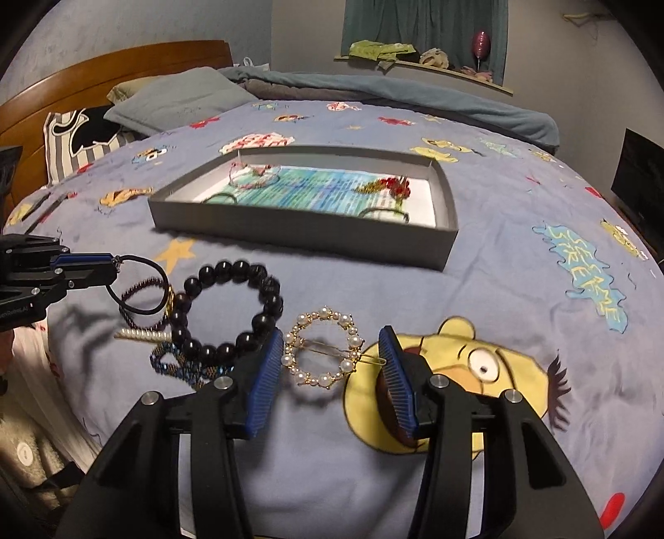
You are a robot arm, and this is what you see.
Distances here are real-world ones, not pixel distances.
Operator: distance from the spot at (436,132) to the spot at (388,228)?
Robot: ~64.1 centimetres
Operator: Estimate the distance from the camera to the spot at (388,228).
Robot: ~16.1 centimetres
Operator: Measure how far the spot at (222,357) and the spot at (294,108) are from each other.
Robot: ~97.5 centimetres
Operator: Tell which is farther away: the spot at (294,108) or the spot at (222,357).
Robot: the spot at (294,108)
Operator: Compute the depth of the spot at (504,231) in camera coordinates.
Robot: ~21.8 centimetres
